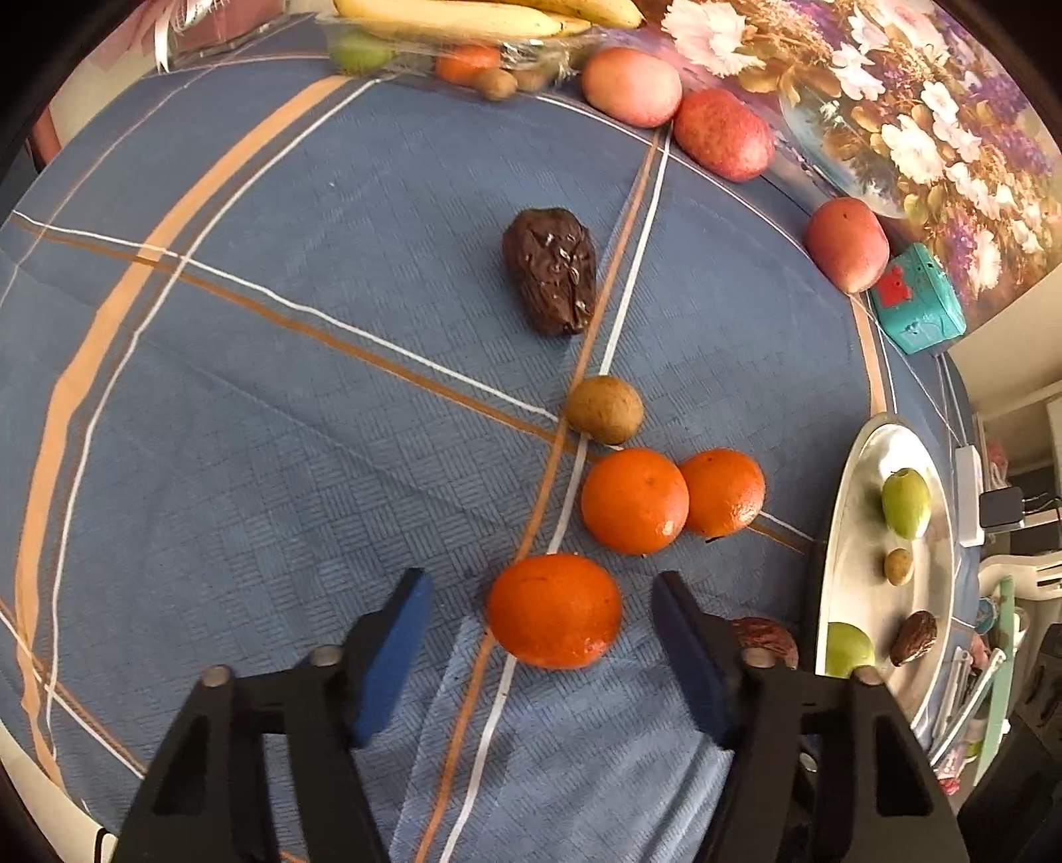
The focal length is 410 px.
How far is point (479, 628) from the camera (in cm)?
12.7
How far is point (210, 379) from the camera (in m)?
0.11
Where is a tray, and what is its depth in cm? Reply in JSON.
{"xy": [855, 505], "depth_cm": 19.5}
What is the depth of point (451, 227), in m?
0.15
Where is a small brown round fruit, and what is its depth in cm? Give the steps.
Location: (605, 409)
Edges: (571, 391), (641, 426)
Apparent size = sqrt((641 - 571)^2 + (426 - 391)^2) = 78 px
Actual size ≈ 2.7 cm
Distance = focal length * actual size / apparent size = 410 * 2.7 / 78 = 14.2 cm
